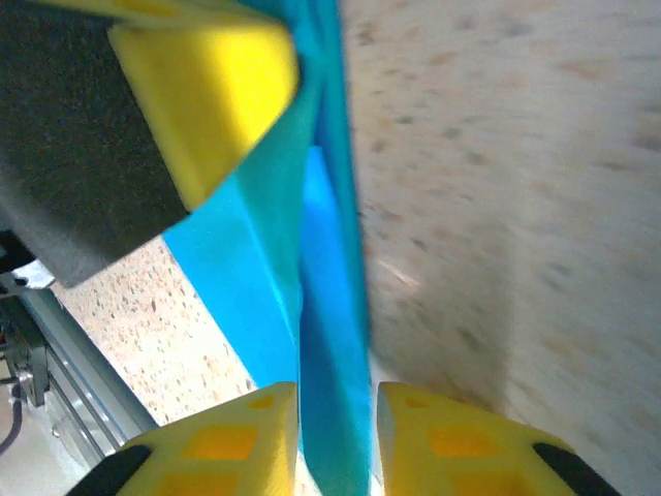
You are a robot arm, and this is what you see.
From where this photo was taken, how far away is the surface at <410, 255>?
8.6 centimeters.
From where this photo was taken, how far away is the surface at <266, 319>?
11.9 centimeters.
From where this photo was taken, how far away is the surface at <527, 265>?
7.1 centimeters.
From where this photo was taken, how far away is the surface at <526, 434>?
6.6 centimeters.
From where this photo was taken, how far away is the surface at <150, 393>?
18.8 centimeters.
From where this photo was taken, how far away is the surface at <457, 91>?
7.3 centimeters.
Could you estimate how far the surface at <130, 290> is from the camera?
18.1 centimeters.
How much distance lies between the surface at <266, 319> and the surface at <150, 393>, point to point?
10.6 centimeters.
